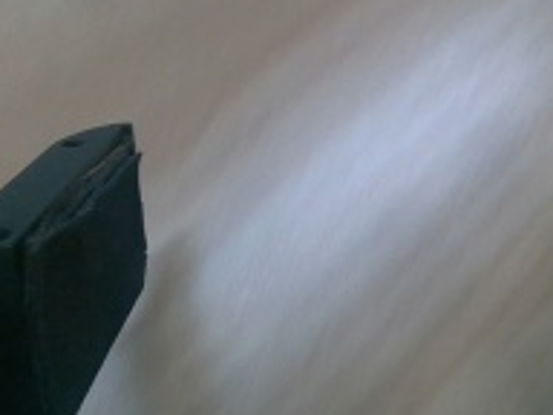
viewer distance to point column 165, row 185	12.4 cm
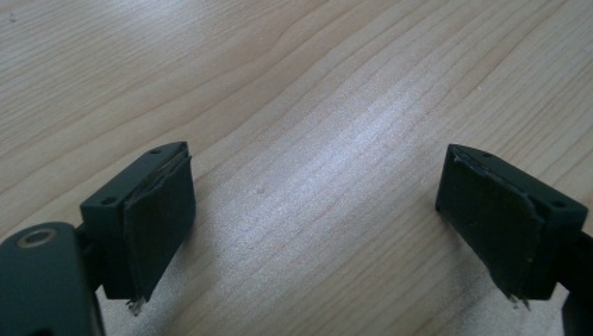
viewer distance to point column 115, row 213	6.0 cm
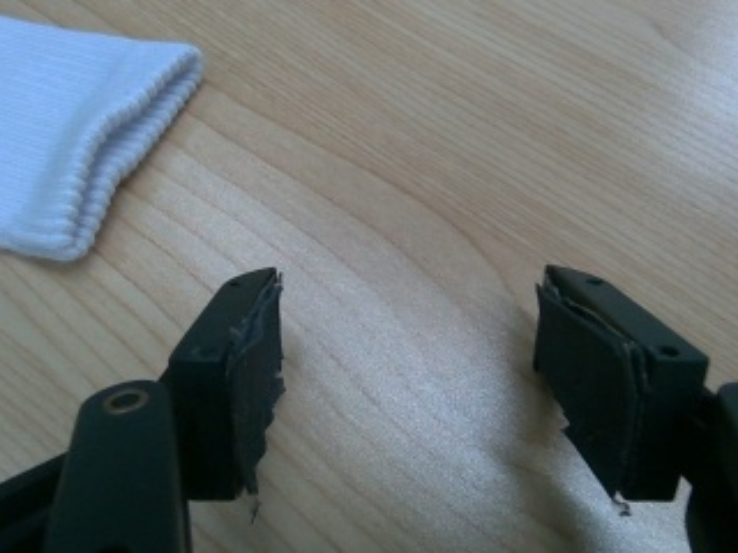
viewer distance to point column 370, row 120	14.0 cm
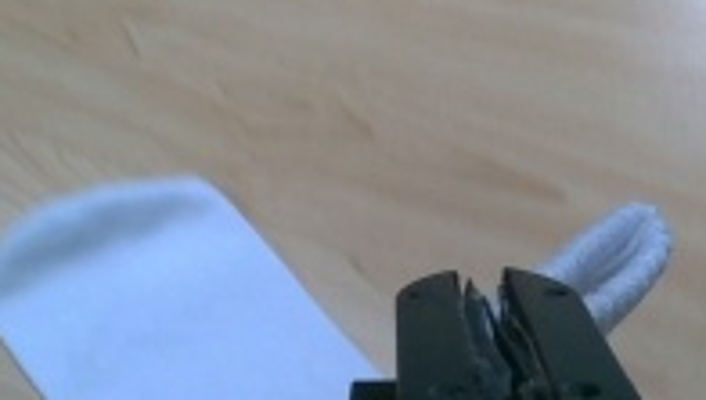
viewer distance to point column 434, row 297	11.5 cm
